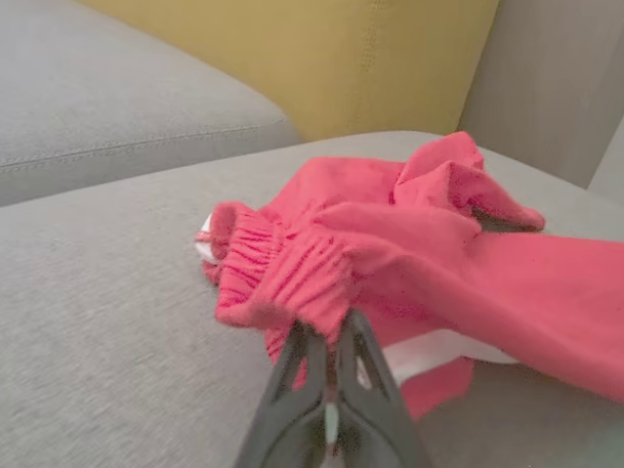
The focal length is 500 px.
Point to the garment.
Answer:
(492, 273)

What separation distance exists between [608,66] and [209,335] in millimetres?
761

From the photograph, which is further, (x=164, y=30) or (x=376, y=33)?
(x=164, y=30)

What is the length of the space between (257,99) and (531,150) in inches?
18.26

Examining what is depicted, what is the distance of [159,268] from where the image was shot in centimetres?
25.3

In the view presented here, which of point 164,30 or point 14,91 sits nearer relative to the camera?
point 14,91

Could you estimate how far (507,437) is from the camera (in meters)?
0.20

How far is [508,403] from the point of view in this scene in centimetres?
21.3

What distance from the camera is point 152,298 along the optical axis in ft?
0.76

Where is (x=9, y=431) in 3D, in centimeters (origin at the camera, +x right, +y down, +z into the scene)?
(-10.0, 6.6, 16.2)

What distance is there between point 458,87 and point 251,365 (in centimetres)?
70.9

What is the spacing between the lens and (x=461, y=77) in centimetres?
79.1

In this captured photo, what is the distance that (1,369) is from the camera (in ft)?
0.60

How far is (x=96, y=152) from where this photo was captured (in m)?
0.49

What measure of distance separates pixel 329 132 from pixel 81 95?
318 millimetres

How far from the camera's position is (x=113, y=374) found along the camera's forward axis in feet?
0.62

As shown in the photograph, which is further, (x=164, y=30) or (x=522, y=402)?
(x=164, y=30)

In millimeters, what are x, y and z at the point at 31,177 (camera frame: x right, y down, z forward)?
(-244, -48, 448)
